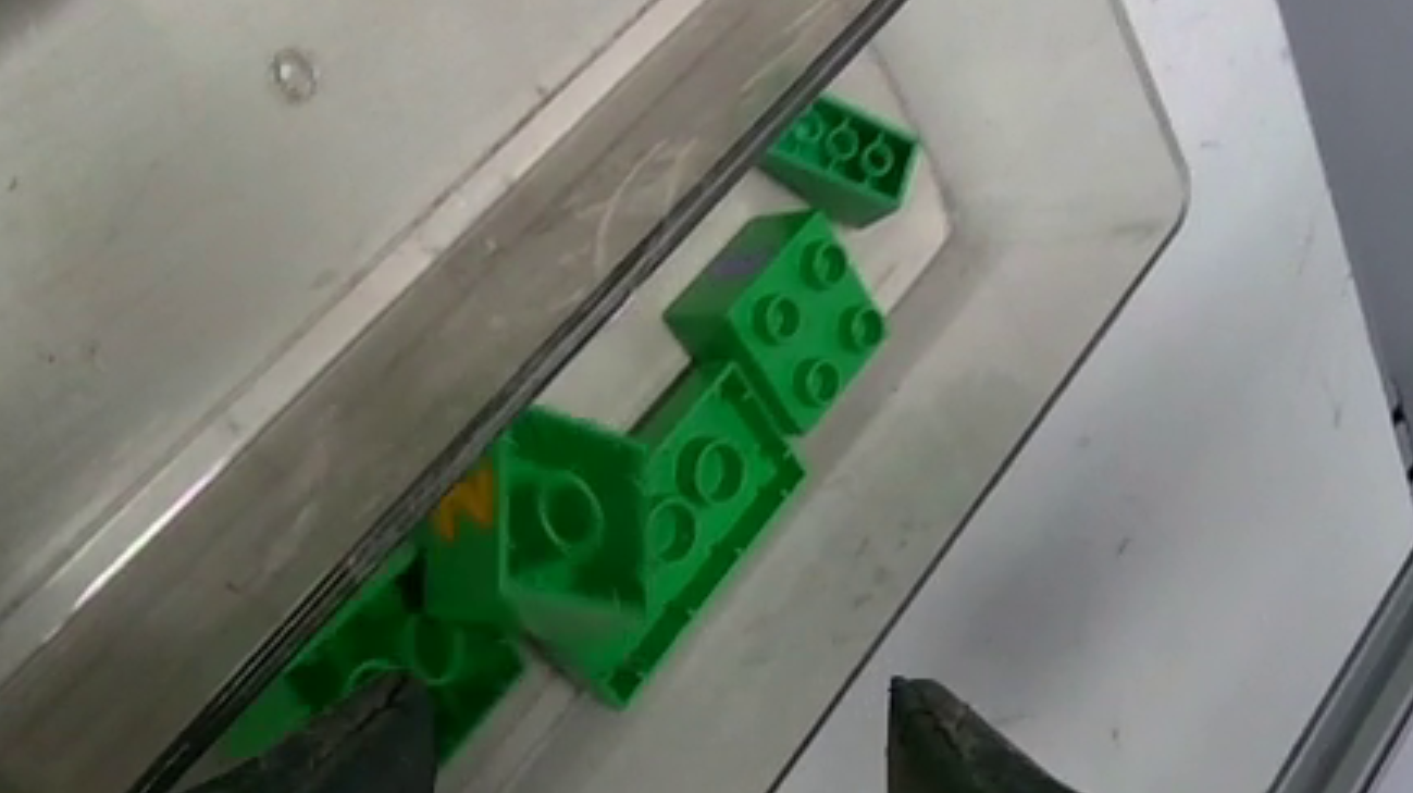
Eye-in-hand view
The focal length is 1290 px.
- Is the width of the green lego at (x=781, y=311) above 20 millimetres?
- yes
- Straight-line distance, the green lego at (x=781, y=311) to the green brick at (x=722, y=468) in mm?
- 32 millimetres
- From the camera, how far is the green brick at (x=722, y=468) in mm?
- 252 millimetres
